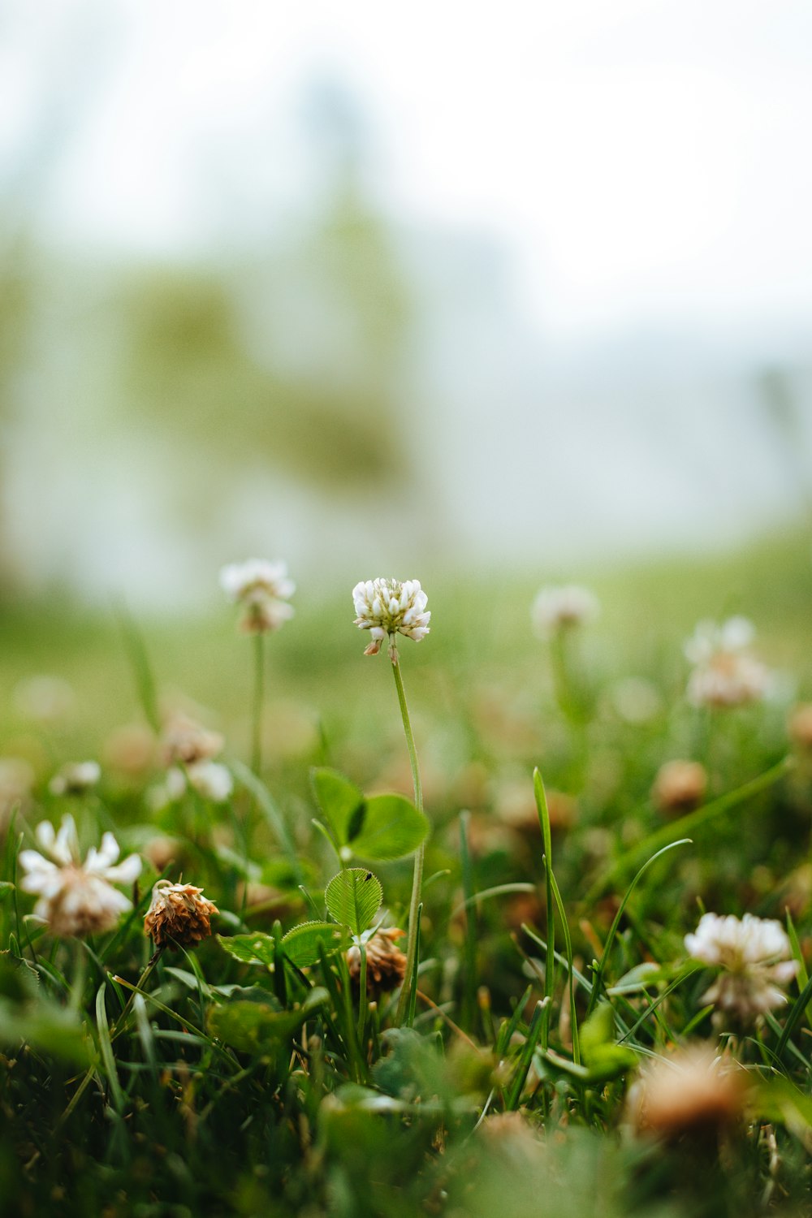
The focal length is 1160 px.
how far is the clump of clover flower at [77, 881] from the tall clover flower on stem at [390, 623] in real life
3.2 inches

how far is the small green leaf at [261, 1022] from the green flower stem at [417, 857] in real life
1.8 inches

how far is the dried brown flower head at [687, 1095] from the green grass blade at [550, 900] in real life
2.3 inches

